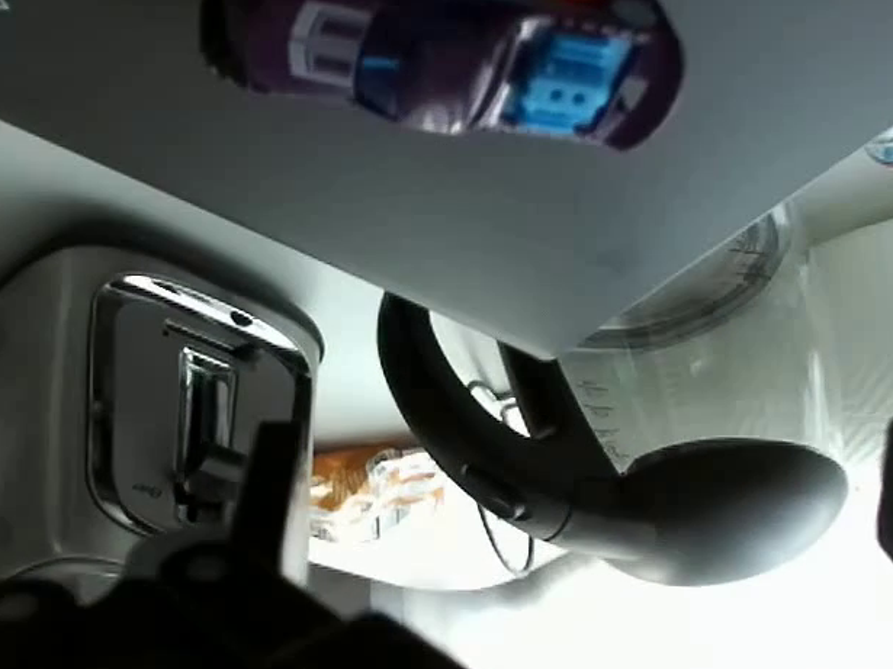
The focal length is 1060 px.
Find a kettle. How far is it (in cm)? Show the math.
Location: (723, 507)
Edges: (391, 392), (809, 543)
Apparent size = √((809 - 391)² + (543 - 392)²) = 444 px
Real size ≈ 18.7 cm
Distance from the camera = focal length · real size / apparent size = 1060 · 18.7 / 444 = 44.6 cm
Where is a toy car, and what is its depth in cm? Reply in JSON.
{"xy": [445, 48], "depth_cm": 16.2}
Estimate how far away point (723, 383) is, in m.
0.527
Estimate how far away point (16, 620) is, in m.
0.104
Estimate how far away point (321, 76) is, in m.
0.168
